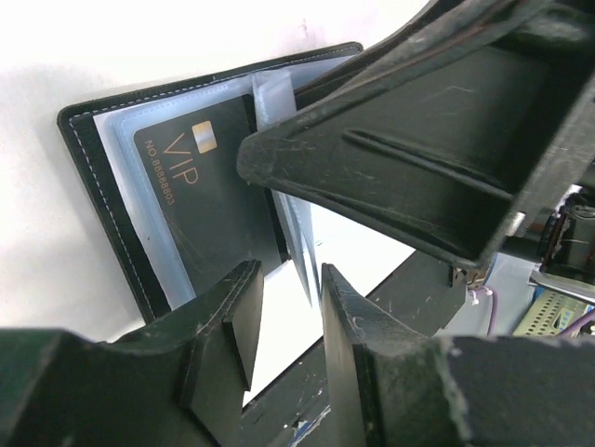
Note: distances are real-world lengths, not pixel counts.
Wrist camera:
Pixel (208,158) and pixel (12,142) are 6 cm apart.
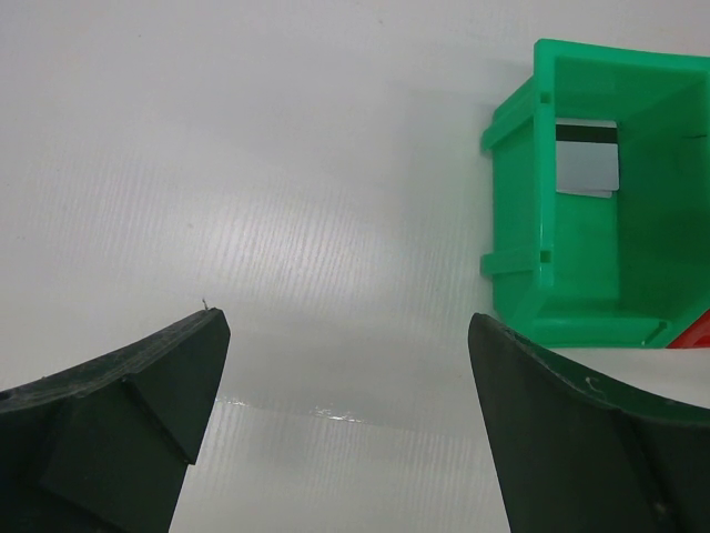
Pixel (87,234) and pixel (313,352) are 16 cm apart.
